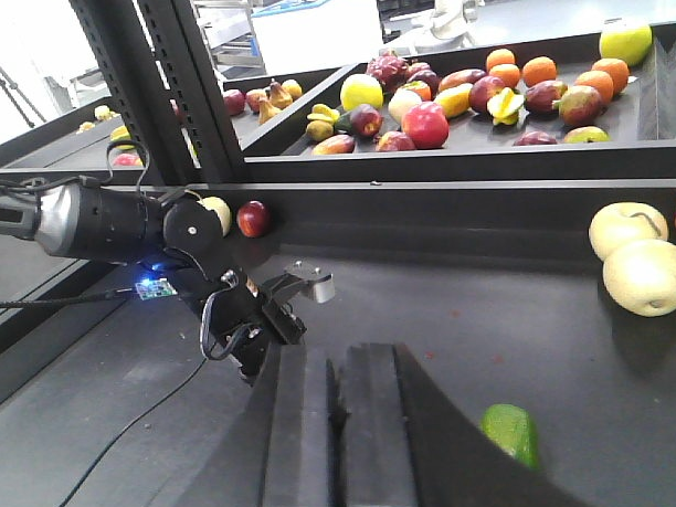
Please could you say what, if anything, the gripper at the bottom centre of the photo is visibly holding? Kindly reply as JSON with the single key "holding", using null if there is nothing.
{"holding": null}

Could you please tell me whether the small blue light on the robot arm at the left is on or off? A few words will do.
It is on.

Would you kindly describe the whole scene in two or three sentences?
A dark work surface is divided by raised black edges, with a colourful assortment of fruit-like items gathered in the section at the back. A black and grey robot arm with cables reaches in from the left, while a few more items, including a green one and two pale yellow ones, lie in the nearer area. The dark fingers of the camera's own gripper extend up from the bottom of the view.

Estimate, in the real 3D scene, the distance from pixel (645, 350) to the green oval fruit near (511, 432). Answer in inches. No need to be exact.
Approximately 8 inches.

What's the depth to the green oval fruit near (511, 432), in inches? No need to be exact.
Approximately 18 inches.

